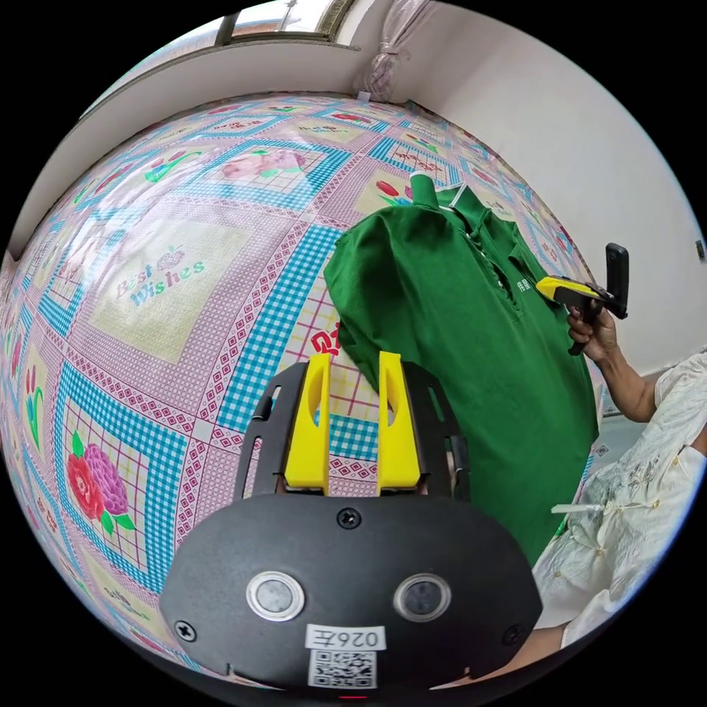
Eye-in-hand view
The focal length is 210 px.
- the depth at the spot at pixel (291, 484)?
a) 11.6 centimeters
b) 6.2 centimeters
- b)
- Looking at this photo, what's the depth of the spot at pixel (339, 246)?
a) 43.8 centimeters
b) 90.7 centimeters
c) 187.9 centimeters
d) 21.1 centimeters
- d)
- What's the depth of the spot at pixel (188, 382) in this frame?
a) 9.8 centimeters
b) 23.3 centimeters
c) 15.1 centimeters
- c)
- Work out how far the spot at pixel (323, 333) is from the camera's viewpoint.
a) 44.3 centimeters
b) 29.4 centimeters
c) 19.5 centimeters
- c)
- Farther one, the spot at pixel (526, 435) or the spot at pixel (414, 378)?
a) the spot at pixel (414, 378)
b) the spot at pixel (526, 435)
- b)
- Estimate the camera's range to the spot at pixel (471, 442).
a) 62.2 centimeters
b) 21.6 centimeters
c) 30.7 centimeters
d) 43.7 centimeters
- b)
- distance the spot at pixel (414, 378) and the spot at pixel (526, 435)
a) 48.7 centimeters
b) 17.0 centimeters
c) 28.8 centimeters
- c)
